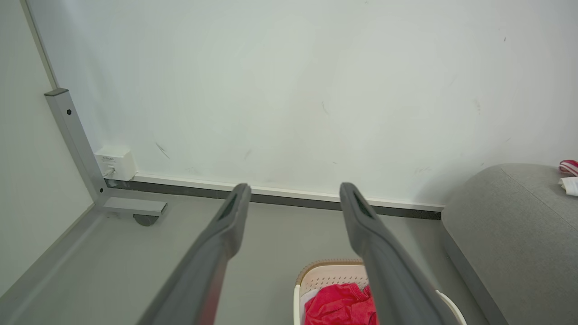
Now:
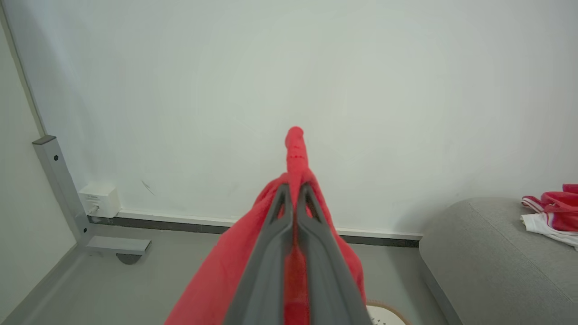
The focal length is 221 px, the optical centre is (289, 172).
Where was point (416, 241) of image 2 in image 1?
[438, 212]
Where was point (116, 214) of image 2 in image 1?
[132, 177]
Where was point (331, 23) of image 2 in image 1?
out of view
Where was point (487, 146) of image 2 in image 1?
[523, 108]
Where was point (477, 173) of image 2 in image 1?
[509, 139]
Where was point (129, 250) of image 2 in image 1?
[146, 211]
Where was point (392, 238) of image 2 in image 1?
[412, 208]
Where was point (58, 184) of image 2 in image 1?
[73, 140]
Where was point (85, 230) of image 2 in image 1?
[101, 190]
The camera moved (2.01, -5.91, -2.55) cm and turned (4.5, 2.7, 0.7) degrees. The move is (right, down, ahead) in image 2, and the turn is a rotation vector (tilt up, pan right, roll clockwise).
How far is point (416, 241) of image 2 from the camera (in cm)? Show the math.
Same point in image 1: (438, 212)
Lens distortion: small
Corrected for the turn = (438, 212) rotated by (-4.5, -2.7, -0.7) degrees = (426, 227)
Parallax in y = 227 - 241 = -14 px
Pixels from centre = 227 - 172 = 55 px
Depth = (focal length * move down - pixels from centre * move ahead) / parallax = (221 * (-5.91) - 55 * (-2.55)) / (-14) = (-1306.11 - (-140.25)) / (-14) = -1165.86 / (-14) = 83.3 cm
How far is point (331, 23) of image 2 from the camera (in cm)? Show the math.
Same point in image 1: out of view, so can't triangulate
Depth: about 49.7 cm
